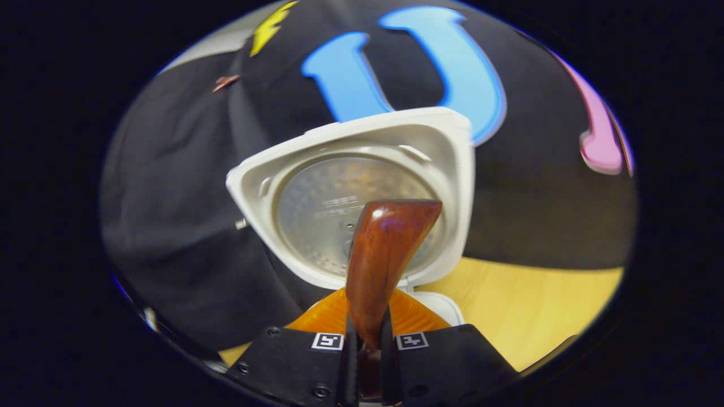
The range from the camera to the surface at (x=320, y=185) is 15.6 centimeters.
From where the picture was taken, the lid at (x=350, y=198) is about 15.8 centimeters away.
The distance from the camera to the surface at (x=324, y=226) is 17.8 centimeters.
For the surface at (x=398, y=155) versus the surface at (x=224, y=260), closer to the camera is the surface at (x=398, y=155).
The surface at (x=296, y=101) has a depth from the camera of 22.7 centimeters.
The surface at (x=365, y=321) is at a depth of 8.0 centimeters.
